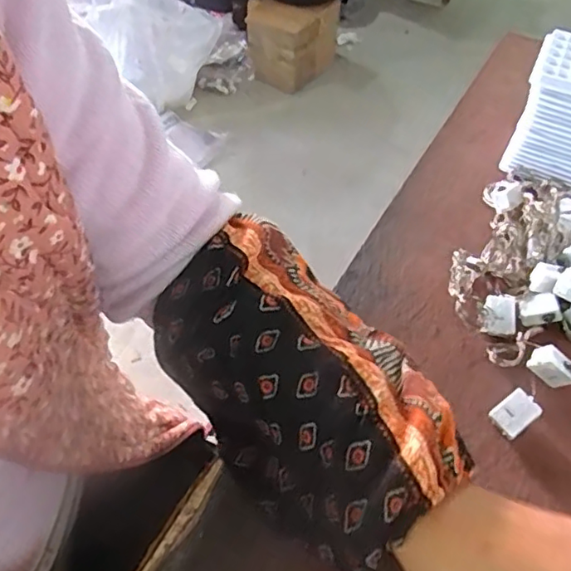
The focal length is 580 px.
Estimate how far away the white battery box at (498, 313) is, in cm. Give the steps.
Endpoints: (500, 294), (500, 337)
Actual span ~ 3.0 cm
Apparent span = 337 - 294 = 43 px
Distance from the camera = focal length * actual span / apparent span = 580 * 3.0 / 43 = 40.5 cm
